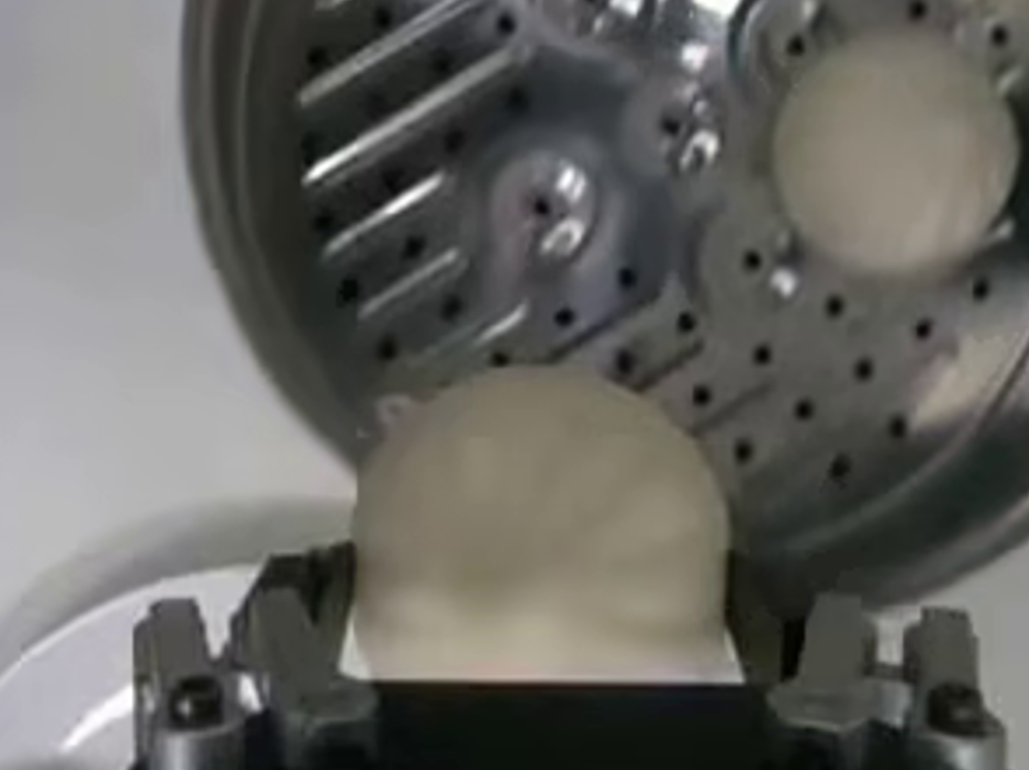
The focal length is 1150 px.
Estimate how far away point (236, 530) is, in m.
0.51
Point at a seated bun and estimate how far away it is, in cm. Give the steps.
Position in the image: (883, 155)
Edge pixels: (805, 242), (981, 66)
Size in pixels = sqrt((981 - 805)^2 + (242 - 66)^2) = 249 px
True size ≈ 7.5 cm
Distance = focal length * true size / size in pixels = 1150 * 7.5 / 249 = 34.6 cm
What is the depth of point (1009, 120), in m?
0.36
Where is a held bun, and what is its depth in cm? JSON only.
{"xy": [540, 530], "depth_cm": 21.7}
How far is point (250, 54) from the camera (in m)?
0.36
